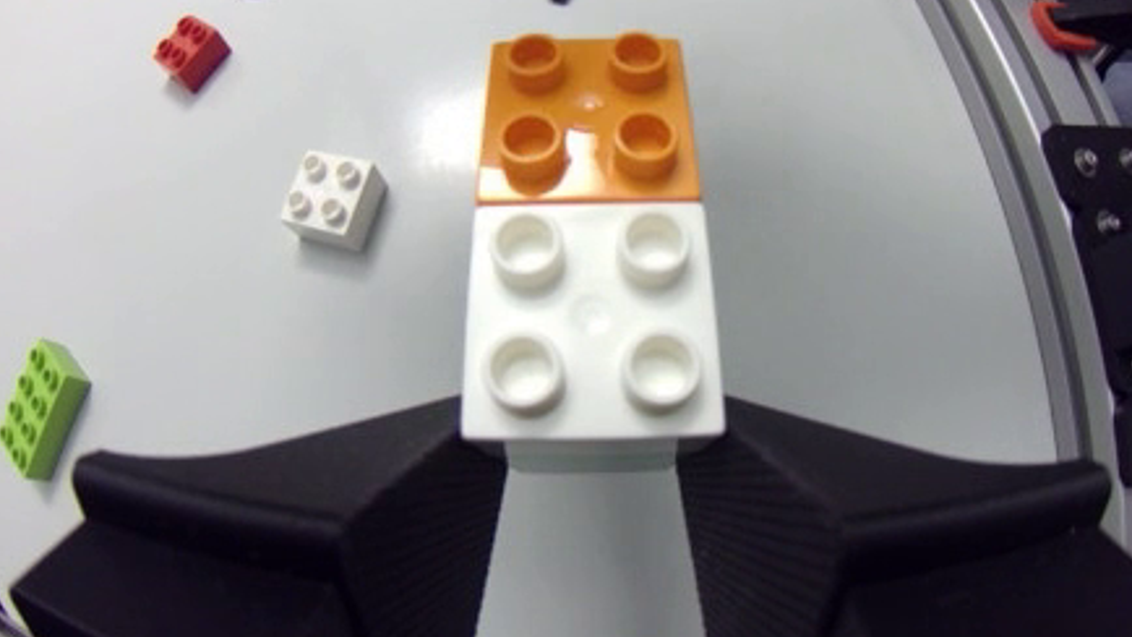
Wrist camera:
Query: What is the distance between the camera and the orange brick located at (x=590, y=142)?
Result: Approximately 85 mm.
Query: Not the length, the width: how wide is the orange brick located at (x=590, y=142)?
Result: Approximately 30 mm.
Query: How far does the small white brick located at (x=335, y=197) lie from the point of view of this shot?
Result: Approximately 209 mm.
